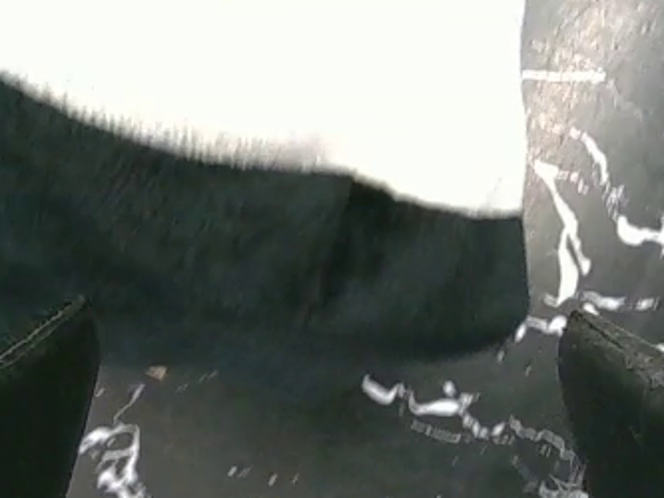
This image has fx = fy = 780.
Does the surface at (569, 24) fall at a range of less than 0.4 m from the camera? Yes or no? -> Yes.
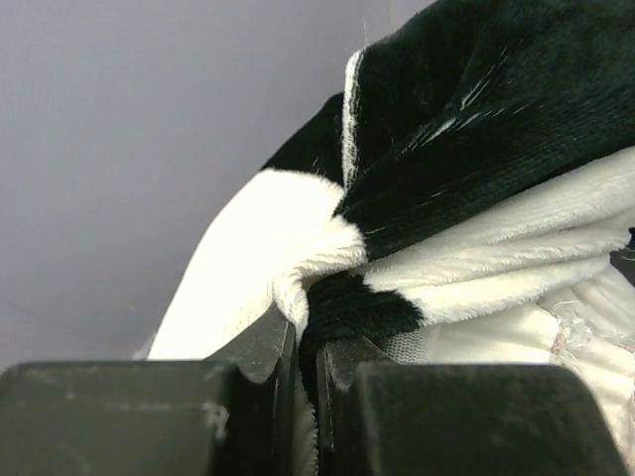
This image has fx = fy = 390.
Does the surface at (155, 110) fall at a range of less than 1 m from the camera? Yes or no? -> Yes.
